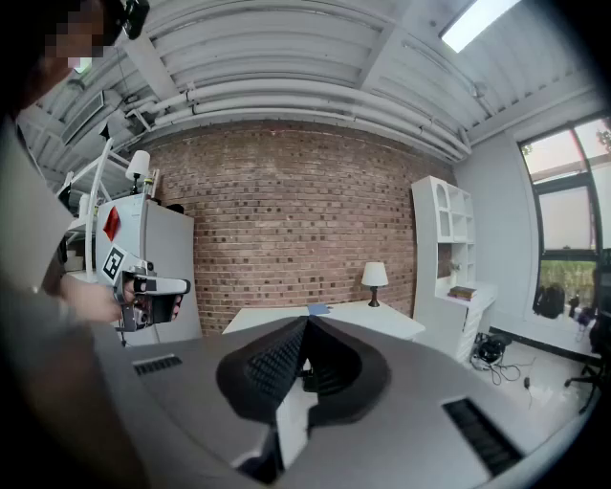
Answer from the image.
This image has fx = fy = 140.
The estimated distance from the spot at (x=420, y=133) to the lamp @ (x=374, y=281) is 69 inches.
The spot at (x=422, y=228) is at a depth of 48 inches.
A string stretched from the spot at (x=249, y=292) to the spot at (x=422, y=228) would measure 69 inches.
